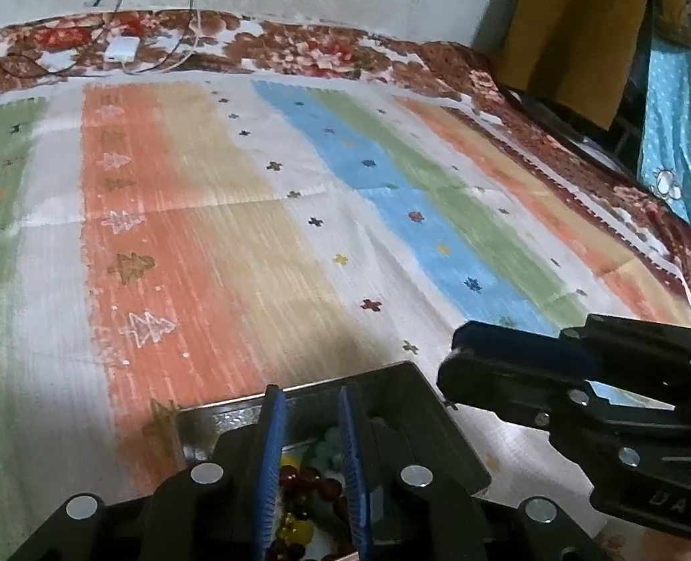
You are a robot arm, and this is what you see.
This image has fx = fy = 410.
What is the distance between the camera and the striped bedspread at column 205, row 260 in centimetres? I'd estimate 33.9 cm.
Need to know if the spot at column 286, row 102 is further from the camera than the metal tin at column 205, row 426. yes
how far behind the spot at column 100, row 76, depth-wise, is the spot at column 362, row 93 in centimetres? 26.1 cm farther.
